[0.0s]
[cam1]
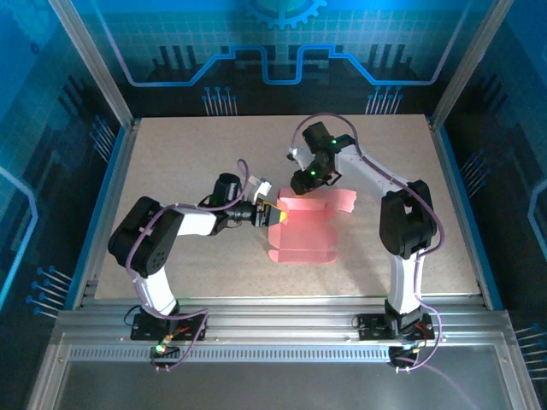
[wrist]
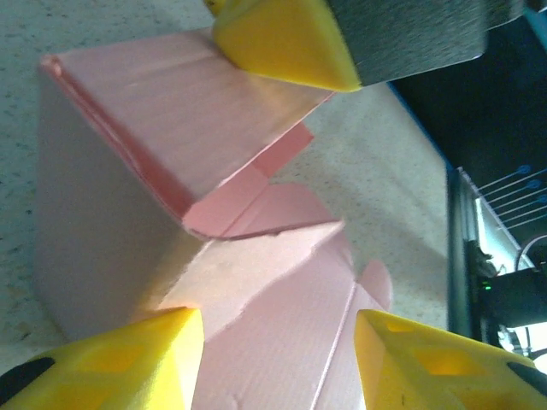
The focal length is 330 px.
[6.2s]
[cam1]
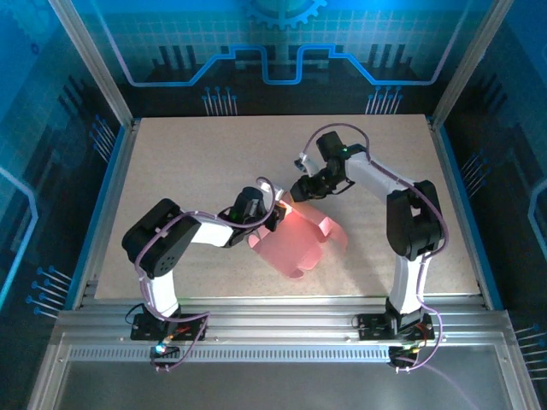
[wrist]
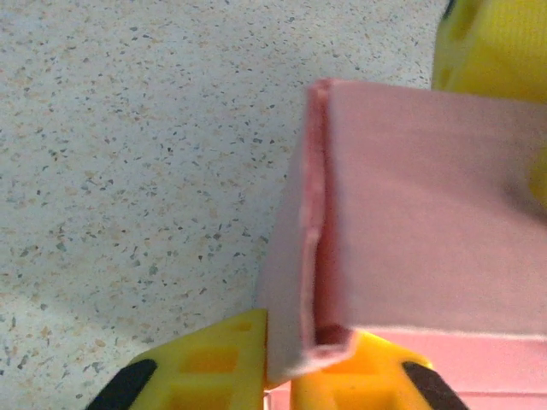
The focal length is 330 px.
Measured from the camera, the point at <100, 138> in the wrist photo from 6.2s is 15.5 cm away.
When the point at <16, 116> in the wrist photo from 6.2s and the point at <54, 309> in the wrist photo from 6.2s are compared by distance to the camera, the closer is the point at <54, 309> in the wrist photo from 6.2s.
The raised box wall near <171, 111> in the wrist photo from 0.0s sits 7.0 cm from the camera.
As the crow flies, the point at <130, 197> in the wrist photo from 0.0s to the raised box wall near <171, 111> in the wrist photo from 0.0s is 2.1 cm.
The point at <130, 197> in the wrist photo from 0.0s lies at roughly 6.2 cm from the camera.
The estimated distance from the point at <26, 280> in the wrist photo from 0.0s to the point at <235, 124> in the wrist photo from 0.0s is 10.6 cm.
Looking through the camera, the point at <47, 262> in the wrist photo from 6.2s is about 12.3 cm away.
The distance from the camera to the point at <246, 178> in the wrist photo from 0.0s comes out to 23.0 cm.
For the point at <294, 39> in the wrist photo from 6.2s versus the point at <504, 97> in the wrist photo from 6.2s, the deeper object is the point at <294, 39> in the wrist photo from 6.2s.
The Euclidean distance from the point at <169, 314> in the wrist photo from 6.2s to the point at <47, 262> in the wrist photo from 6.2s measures 5.0 cm.
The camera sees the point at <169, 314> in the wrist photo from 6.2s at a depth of 12.4 cm.
